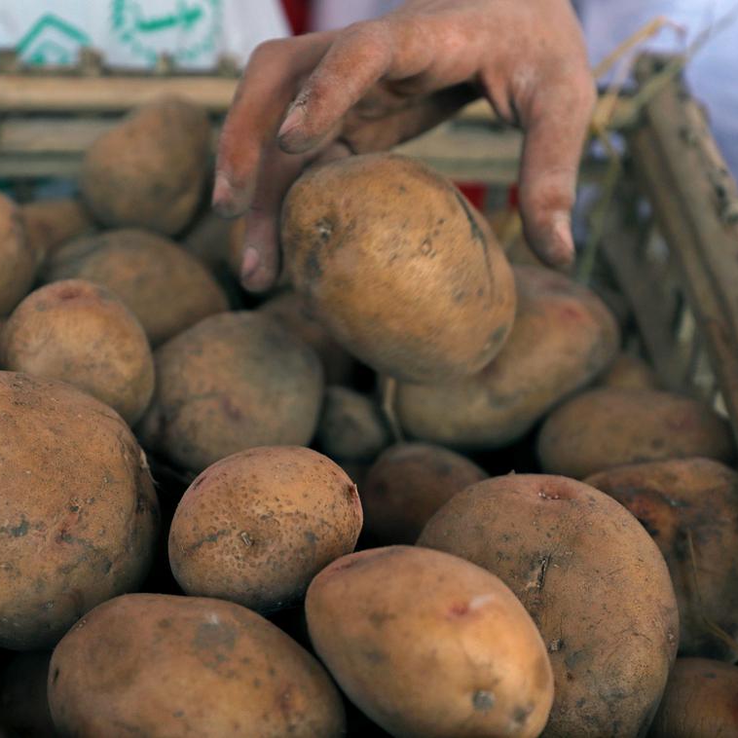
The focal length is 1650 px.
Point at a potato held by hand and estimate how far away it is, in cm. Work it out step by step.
Position in the image: (399, 267)
Edges: (304, 175), (493, 357)
Size in the image = √((493 - 304)² + (357 - 175)²) = 262 px
Actual size ≈ 9.0 cm
Depth = focal length · actual size / size in the image = 1650 · 9.0 / 262 = 56.7 cm
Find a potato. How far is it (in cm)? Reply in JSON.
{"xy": [23, 504], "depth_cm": 50.9}
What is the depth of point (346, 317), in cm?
57.4
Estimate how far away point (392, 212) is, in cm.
55.7
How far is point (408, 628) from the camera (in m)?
0.451
